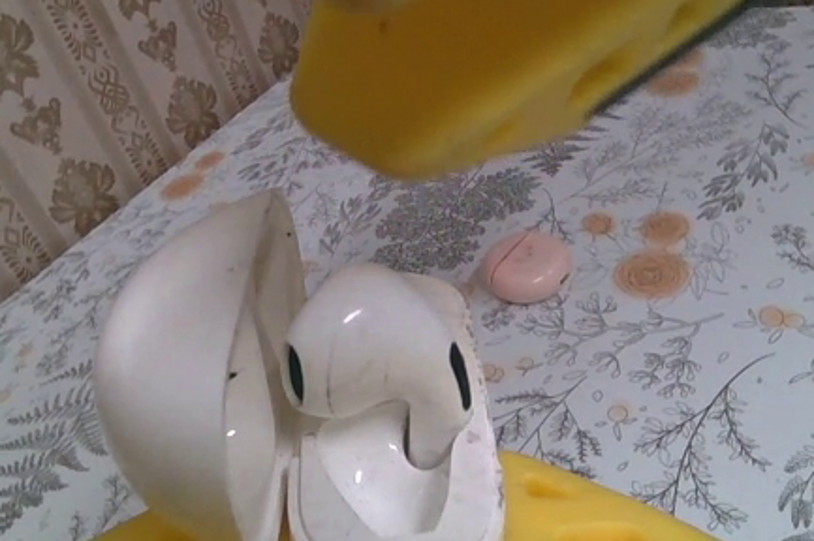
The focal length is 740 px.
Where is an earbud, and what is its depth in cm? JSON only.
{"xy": [369, 346], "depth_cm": 7.3}
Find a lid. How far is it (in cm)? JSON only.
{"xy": [198, 421], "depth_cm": 6.7}
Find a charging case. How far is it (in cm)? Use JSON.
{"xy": [395, 540], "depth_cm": 6.8}
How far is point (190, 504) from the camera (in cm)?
6.8
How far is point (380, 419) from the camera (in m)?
0.077
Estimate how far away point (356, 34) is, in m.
0.071
